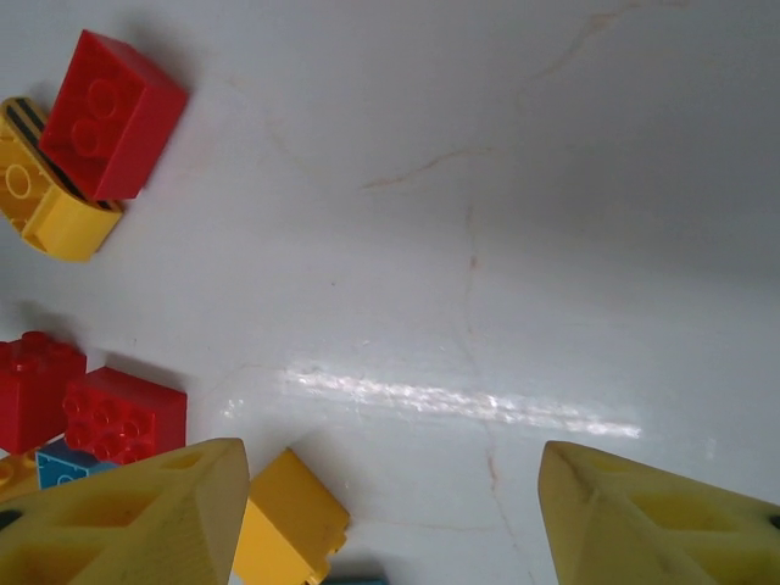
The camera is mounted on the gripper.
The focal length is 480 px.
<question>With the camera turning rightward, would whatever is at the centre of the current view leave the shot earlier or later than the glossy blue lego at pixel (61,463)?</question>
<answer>later</answer>
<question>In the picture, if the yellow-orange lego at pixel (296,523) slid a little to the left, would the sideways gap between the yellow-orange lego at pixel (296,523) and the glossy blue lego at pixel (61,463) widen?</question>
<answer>no</answer>
